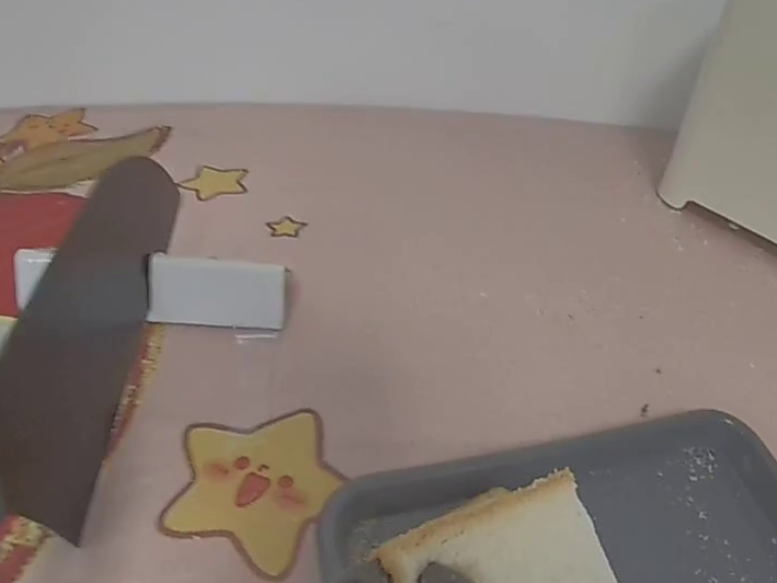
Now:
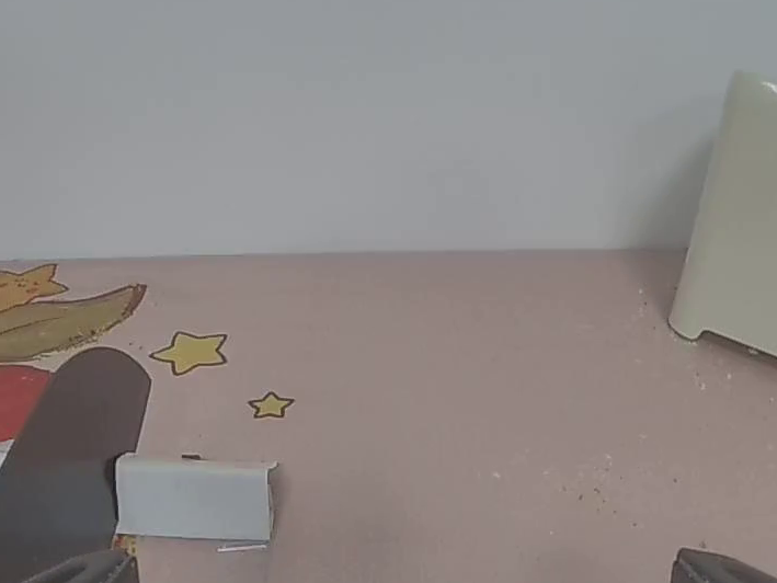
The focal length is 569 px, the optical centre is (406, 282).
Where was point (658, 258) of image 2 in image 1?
[654, 136]
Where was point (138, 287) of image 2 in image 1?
[164, 128]
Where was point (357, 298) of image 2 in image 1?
[369, 145]
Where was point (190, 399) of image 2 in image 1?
[212, 220]
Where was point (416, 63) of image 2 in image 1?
out of view
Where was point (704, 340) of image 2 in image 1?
[687, 209]
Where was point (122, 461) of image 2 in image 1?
[156, 258]
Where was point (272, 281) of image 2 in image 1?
[290, 127]
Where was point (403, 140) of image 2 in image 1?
[422, 2]
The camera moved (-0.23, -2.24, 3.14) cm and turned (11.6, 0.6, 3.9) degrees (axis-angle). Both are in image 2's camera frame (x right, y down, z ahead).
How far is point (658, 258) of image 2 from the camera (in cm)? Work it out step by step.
Same point in image 1: (654, 136)
Lens distortion: too large to triangulate
Depth: about 43.2 cm
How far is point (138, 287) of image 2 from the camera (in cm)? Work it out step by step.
Same point in image 1: (164, 128)
Lens distortion: too large to triangulate
Depth: about 35.4 cm
